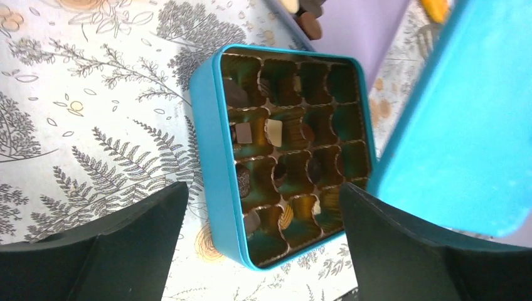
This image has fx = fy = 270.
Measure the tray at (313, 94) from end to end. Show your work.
Physical size ≈ 18.0 cm
Endpoints: (272, 48), (301, 254)
Size in the image = sqrt((301 - 272)^2 + (254 - 48)^2) = 208 px
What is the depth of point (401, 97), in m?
0.456
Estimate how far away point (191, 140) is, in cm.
24.3
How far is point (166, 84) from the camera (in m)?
0.234
